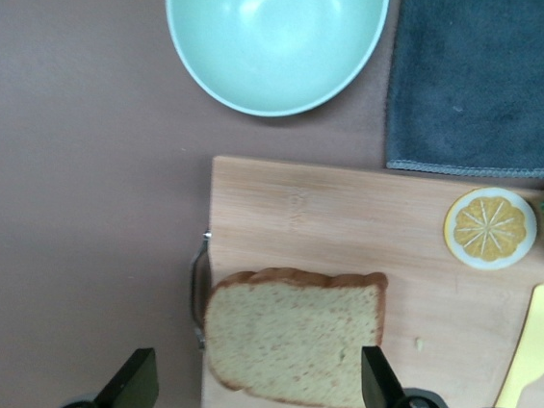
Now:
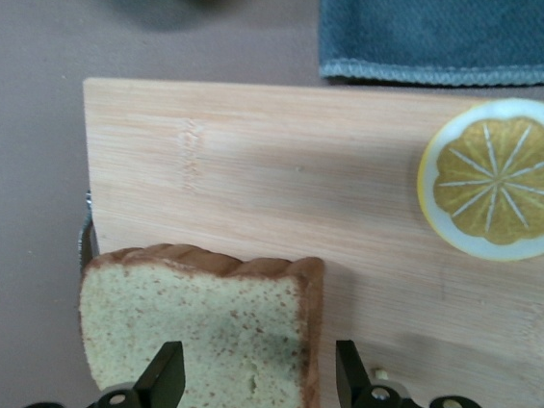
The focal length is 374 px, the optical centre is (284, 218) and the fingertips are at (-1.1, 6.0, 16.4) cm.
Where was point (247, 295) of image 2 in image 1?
[343, 298]
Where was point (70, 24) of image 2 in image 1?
[196, 115]
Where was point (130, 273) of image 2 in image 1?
[254, 289]
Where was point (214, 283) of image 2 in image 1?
[320, 292]
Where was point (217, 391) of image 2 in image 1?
[315, 363]
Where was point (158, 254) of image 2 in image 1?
[278, 275]
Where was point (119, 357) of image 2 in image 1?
[237, 348]
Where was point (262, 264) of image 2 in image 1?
[349, 278]
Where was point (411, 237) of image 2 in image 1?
[439, 258]
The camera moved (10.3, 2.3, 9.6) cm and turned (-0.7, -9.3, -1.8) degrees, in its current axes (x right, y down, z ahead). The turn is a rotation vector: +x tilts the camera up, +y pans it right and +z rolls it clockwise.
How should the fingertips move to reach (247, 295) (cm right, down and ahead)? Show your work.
Same point in image 1: (343, 298)
Lens distortion: small
Corrected for the turn = (343, 298) rotated by (0.7, 9.3, 1.8) degrees = (405, 299)
Shift in x = 405 − 247 = 158 px
Pixels from centre = 405 − 284 = 121 px
Depth = (focal length × move right − pixels from centre × move ahead) / shift = (374 × 10.3 − 121 × 9.6) / 158 = (3852.2 − 1161.6) / 158 = 2690.6 / 158 = 17.0 cm
Right of the camera = (x − centre x) × depth / focal length = (247 − 284) × 17.0 / 374 = -1.7 cm
Down from the camera = (y − centre y) × depth / focal length = (295 − 218) × 17.0 / 374 = 3.5 cm
From the fingertips = (right, down, depth) − fingertips = (-1.7, 3.5, 17.0) − (-1.1, 6.0, 16.4) = (-0.6, -2.5, 0.6) cm
Between the fingers? no
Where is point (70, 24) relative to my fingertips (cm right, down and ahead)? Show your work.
Same point in image 1: (196, 115)
Lens distortion: small
Corrected for the turn = (196, 115) rotated by (0.7, 9.3, 1.8) degrees = (261, 111)
Shift in x = 261 − 70 = 191 px
Pixels from centre = 261 − 284 = -23 px
Depth = (focal length × move right − pixels from centre × move ahead) / shift = (374 × 10.3 − (-23) × 9.6) / 191 = (3852.2 − (-220.8)) / 191 = 4073 / 191 = 21.3 cm
Right of the camera ≈ -12.3 cm
Down from the camera ≈ -11.2 cm
From the fingertips = (right, down, depth) − fingertips = (-12.3, -11.2, 21.3) − (-1.1, 6.0, 16.4) = (-11.2, -17.2, 4.9) cm
Between the fingers? no
